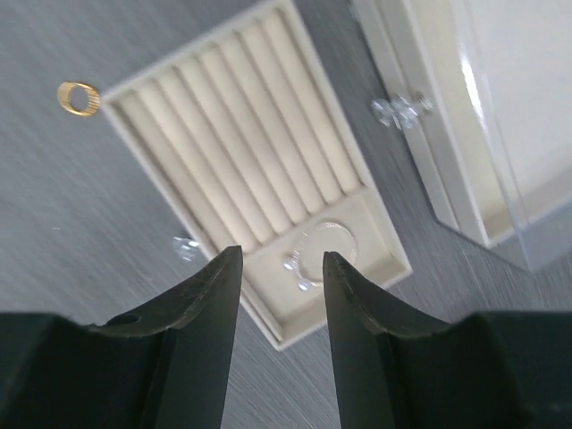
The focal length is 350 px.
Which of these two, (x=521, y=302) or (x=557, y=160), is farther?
(x=521, y=302)

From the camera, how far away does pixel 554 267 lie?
362mm

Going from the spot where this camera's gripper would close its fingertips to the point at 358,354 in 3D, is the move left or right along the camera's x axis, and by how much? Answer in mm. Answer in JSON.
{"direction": "right", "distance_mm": 18}

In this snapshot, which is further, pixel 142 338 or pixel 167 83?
pixel 167 83

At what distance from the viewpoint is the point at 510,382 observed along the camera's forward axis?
3.1 cm

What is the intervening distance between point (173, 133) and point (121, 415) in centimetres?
20.7

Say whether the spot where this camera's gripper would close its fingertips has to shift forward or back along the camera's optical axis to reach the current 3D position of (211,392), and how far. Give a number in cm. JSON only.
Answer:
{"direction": "back", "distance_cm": 5.6}

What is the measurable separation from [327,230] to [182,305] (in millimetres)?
212

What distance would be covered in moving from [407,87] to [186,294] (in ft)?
0.666

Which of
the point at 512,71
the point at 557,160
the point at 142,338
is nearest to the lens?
the point at 142,338

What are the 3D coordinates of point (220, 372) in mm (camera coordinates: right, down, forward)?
(-20, 47, 104)

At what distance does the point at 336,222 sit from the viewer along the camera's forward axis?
288mm

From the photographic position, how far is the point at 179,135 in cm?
23.4

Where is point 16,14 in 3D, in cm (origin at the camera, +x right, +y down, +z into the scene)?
(-16.3, -12.0, 20.9)

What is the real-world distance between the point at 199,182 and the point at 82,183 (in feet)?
0.273

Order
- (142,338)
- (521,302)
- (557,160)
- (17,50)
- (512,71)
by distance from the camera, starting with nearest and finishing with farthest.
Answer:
(142,338)
(17,50)
(512,71)
(557,160)
(521,302)

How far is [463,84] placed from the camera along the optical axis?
0.232 metres

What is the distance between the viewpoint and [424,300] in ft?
1.119

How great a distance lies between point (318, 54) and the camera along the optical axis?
9.85 inches

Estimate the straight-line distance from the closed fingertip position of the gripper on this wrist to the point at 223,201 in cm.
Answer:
11.7

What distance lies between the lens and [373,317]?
0.248 ft

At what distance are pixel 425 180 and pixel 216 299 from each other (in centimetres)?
23.5

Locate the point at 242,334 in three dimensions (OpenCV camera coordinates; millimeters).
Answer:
(-40, 108, 312)

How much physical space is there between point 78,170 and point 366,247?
9.10 inches

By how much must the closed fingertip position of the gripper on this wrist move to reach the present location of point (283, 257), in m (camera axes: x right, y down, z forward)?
(0.000, 0.018, 0.139)

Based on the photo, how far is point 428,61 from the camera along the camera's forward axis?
200 mm

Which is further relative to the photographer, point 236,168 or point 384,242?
point 384,242
